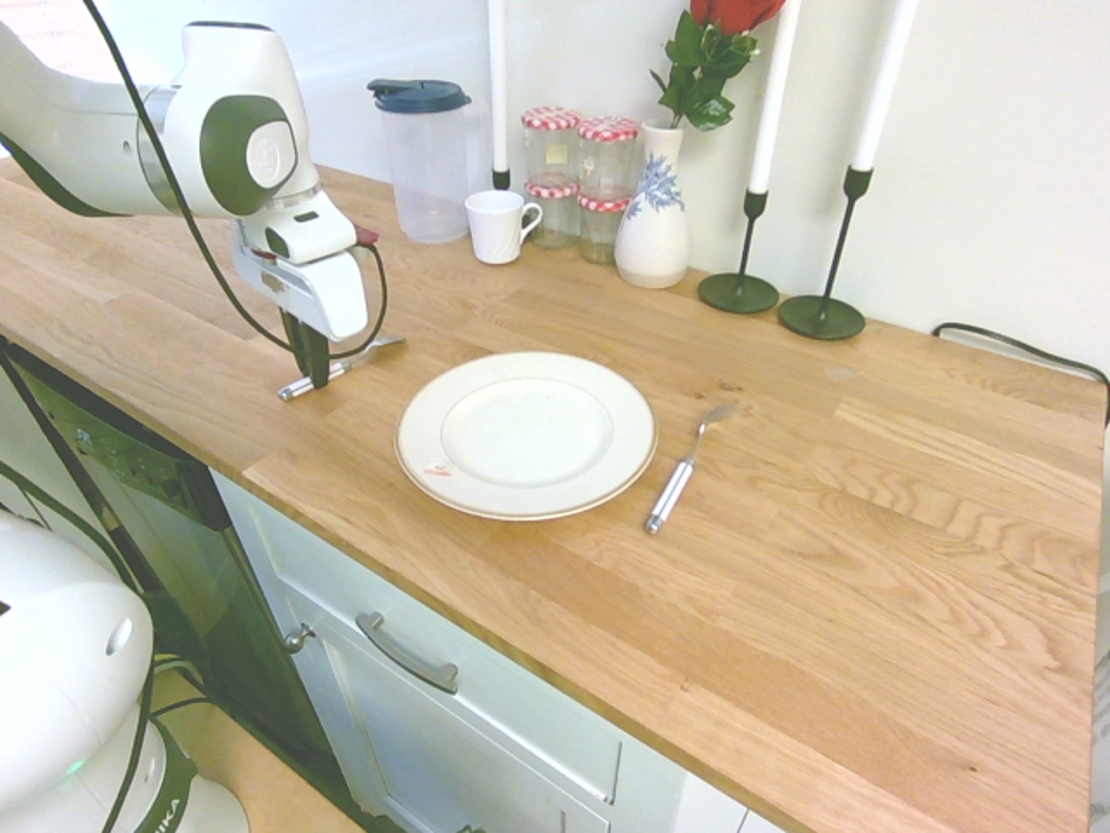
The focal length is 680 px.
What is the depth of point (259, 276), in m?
0.695
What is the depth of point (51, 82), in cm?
47.3
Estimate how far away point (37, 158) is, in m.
0.484
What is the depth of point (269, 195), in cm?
52.9
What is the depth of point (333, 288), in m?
0.610
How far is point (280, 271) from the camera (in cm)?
65.9
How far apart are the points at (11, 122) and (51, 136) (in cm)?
2.8
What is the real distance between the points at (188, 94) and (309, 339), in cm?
26.3
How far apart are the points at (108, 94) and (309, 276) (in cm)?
18.6
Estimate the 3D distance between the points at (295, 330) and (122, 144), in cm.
25.5
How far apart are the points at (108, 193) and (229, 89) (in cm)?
11.9
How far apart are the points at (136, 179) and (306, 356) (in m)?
0.256
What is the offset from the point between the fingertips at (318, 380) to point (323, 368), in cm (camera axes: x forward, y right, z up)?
-1.9, 1.2, 1.2
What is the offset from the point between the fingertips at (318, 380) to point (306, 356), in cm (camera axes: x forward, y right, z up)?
-3.6, 0.0, 2.4
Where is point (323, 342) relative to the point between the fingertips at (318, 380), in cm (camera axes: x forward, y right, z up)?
-4.0, 1.9, 3.8
